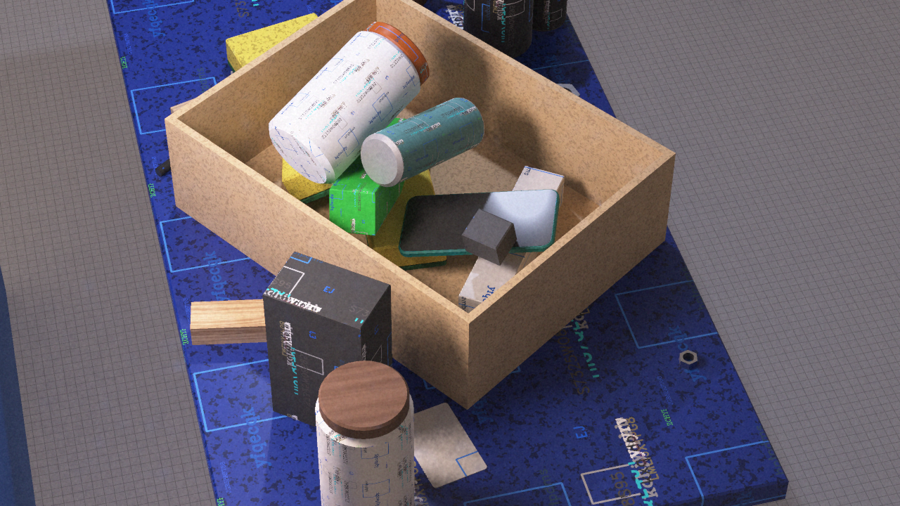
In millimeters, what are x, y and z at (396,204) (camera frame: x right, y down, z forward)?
(-54, -49, 1954)

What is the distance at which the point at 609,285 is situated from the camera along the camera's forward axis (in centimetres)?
192.9

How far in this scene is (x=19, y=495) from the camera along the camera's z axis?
2447 mm

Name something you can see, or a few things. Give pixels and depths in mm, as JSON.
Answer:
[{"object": "nut", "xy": [689, 356], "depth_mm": 1865}]

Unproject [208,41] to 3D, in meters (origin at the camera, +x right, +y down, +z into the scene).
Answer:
(-0.270, -0.237, 2.190)

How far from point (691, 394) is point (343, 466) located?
0.372 metres

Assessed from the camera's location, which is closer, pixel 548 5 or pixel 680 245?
pixel 548 5

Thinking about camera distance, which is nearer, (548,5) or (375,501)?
(375,501)

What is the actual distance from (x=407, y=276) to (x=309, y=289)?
108 millimetres

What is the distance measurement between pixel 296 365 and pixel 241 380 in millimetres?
111

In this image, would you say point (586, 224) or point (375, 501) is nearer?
point (375, 501)

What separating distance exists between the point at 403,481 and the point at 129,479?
1253mm

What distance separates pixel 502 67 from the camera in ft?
6.542

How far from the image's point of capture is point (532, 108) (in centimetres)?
199.6

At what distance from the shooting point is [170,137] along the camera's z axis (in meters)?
1.933

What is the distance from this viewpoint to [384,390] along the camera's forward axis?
1.639 meters

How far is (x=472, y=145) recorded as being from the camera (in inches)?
76.04

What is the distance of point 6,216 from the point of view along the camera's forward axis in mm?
3228
